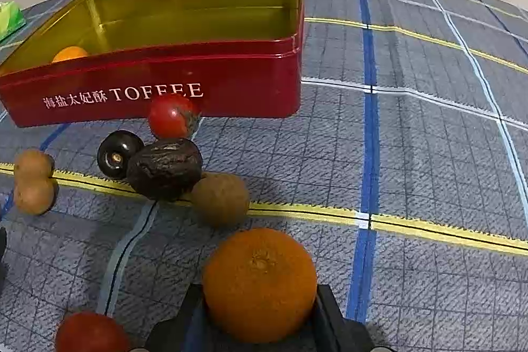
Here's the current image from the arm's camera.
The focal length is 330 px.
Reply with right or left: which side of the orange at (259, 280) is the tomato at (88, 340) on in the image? left
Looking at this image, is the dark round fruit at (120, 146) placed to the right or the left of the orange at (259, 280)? left
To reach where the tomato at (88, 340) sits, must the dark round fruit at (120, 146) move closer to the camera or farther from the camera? closer
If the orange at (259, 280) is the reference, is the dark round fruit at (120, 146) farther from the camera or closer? farther
